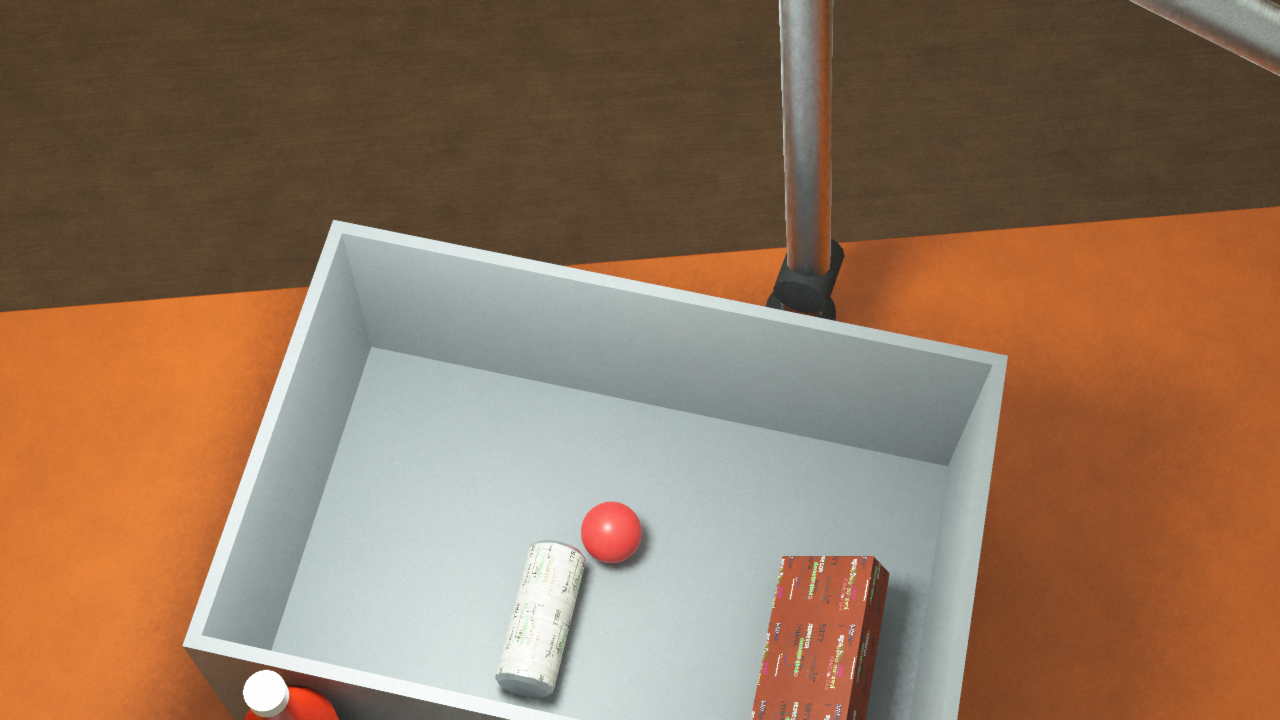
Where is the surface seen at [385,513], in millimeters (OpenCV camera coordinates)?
(-241, 145, 1644)

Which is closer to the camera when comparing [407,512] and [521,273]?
[521,273]

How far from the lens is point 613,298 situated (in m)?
1.527

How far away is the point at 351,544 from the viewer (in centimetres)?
162.9

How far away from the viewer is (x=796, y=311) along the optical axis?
5.516 ft

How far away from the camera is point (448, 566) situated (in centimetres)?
162.1

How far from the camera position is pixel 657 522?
5.397 feet

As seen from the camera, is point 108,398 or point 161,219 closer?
point 108,398

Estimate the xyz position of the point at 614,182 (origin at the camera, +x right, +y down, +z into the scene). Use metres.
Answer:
(-0.038, -0.261, 2.560)

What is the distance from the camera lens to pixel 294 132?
258.9cm

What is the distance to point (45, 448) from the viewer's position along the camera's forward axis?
5.482ft

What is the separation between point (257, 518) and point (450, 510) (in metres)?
0.241

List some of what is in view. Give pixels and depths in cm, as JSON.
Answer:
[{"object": "ball", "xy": [611, 532], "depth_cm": 158.1}]

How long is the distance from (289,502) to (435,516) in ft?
0.518

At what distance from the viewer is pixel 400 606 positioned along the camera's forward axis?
5.258 feet

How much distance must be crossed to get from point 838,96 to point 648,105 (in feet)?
0.948

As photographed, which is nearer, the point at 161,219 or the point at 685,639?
the point at 685,639

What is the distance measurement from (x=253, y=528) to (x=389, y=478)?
232 mm
